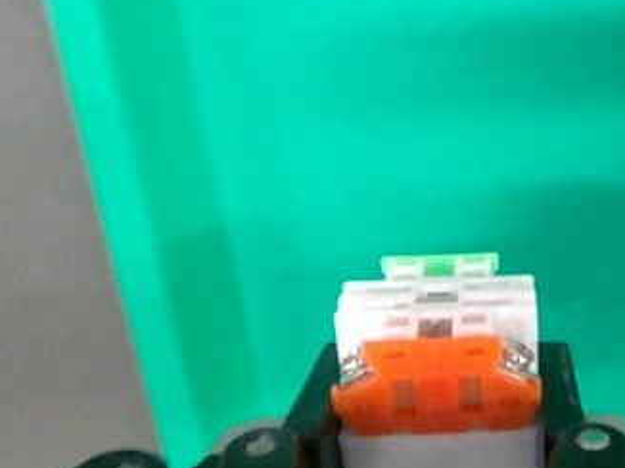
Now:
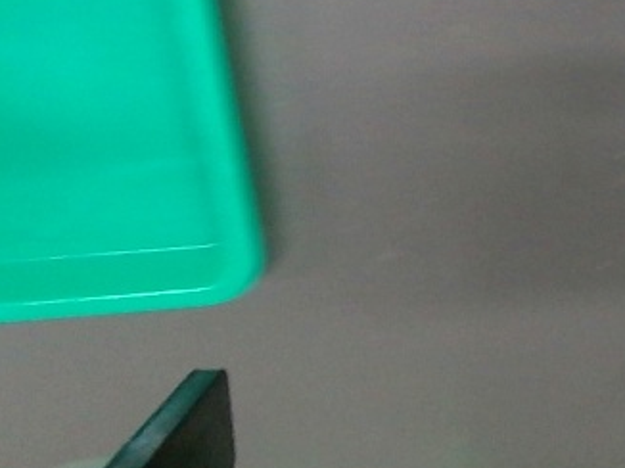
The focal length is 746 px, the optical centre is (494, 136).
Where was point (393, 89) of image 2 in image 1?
out of view
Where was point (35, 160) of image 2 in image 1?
out of view
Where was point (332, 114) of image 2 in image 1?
out of view
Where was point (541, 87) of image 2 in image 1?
out of view
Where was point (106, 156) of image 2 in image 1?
out of view
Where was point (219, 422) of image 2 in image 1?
on the gripper
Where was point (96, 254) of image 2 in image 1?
out of view
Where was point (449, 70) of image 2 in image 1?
out of view
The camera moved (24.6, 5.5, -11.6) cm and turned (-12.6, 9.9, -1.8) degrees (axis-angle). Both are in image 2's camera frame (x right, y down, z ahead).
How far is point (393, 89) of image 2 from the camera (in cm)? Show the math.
Same point in image 1: out of view, so can't triangulate
Depth ~ 43.0 cm
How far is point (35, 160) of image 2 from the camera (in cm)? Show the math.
Same point in image 1: out of view, so can't triangulate
Depth ~ 42.5 cm
